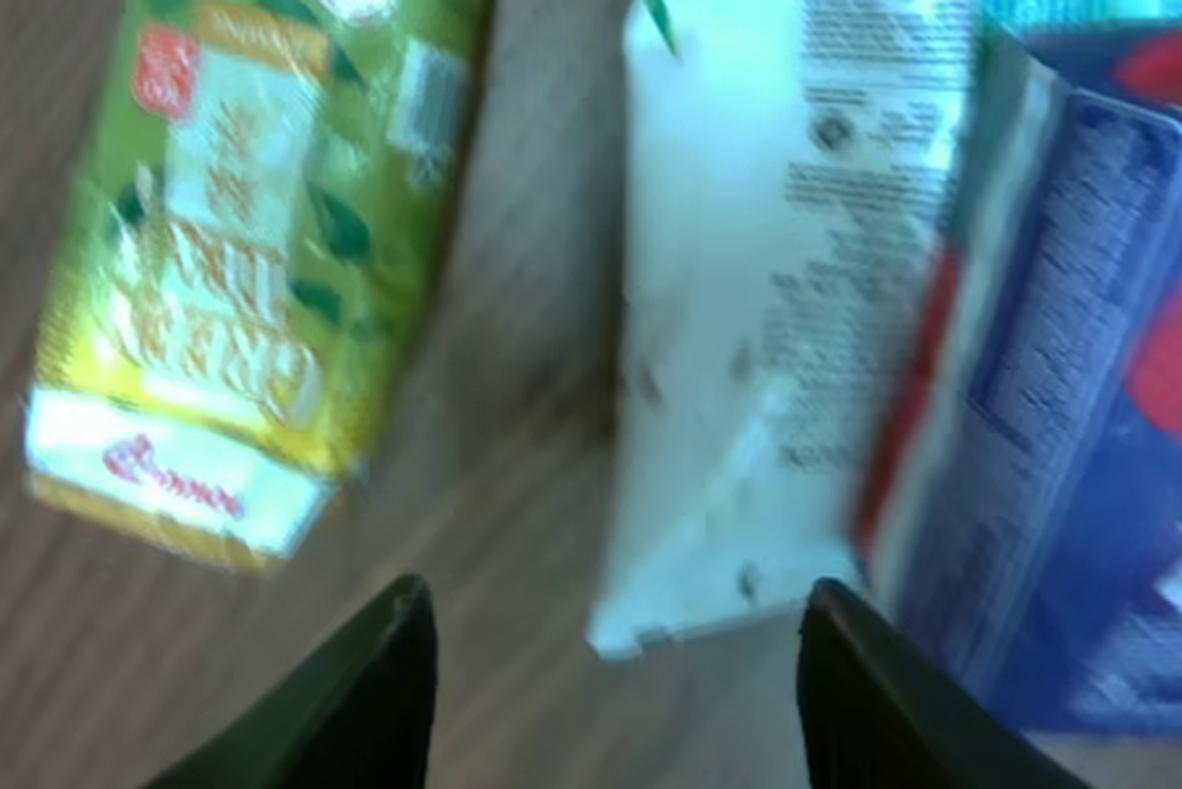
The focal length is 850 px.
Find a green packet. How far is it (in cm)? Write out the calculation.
Position in the image: (263, 184)
Edges: (85, 156), (440, 237)
Size in the image = sqrt((440 - 85)**2 + (237 - 156)**2) = 364 px
Real size ~ 6.9 cm
Distance from the camera = focal length * real size / size in the image = 850 * 6.9 / 364 = 16.1 cm
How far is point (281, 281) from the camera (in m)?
0.163
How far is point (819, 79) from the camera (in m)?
0.159
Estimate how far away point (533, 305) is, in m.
0.197
